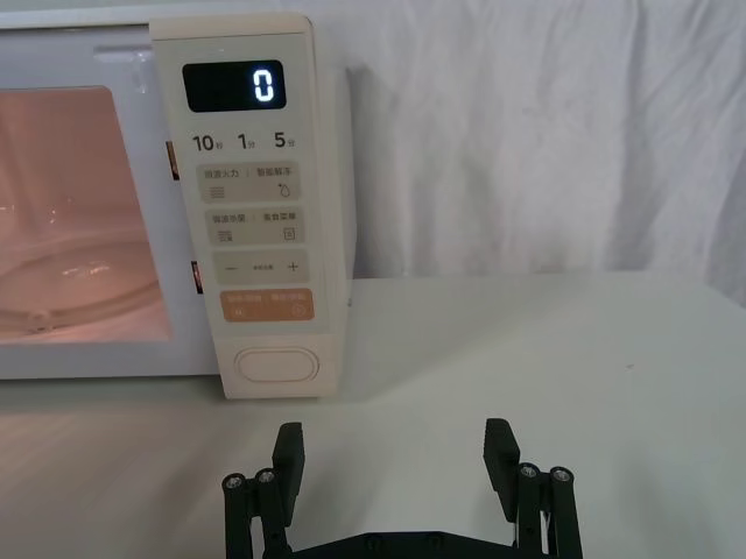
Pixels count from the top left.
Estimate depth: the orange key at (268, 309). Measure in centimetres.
29.2 cm.
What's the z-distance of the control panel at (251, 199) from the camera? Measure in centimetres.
Maybe 26.2 cm.
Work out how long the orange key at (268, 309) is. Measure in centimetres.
5.8 cm.
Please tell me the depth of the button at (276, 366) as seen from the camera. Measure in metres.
Roughly 0.310 m from the viewpoint.
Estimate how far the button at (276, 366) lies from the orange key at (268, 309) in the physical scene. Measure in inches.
Estimated: 1.7 in.
